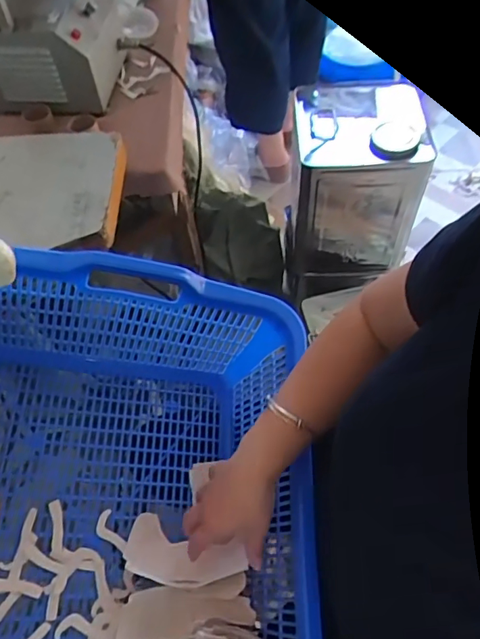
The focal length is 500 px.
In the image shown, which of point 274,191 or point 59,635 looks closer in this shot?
point 59,635

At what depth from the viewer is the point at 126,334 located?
0.62 m

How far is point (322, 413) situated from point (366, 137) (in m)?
0.57

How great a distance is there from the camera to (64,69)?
0.70m

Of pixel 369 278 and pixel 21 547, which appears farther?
pixel 369 278

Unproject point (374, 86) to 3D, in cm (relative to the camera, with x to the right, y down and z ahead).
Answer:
(23.2, -40.2, 86.2)

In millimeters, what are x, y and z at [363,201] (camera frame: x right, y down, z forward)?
(213, -204, 863)

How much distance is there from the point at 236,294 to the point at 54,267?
0.647 feet

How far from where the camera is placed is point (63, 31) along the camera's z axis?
677 millimetres

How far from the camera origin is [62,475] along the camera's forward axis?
22.47 inches

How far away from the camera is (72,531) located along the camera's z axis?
548 millimetres

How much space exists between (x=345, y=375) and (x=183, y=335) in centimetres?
23.6

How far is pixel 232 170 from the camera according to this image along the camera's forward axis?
146.6 centimetres

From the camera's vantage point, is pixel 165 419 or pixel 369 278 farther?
pixel 369 278

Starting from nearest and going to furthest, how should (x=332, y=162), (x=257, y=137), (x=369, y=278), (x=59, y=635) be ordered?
(x=59, y=635), (x=332, y=162), (x=369, y=278), (x=257, y=137)

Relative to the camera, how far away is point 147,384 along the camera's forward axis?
65.7 centimetres

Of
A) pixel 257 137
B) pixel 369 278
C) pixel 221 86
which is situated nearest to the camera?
pixel 369 278

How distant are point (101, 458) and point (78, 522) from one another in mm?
74

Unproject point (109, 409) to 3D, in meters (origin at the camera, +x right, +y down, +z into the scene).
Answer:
(-0.164, 0.112, 0.626)

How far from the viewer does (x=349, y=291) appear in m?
1.00

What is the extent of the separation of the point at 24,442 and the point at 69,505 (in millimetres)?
90

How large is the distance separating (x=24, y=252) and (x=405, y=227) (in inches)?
28.16

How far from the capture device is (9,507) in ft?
1.76
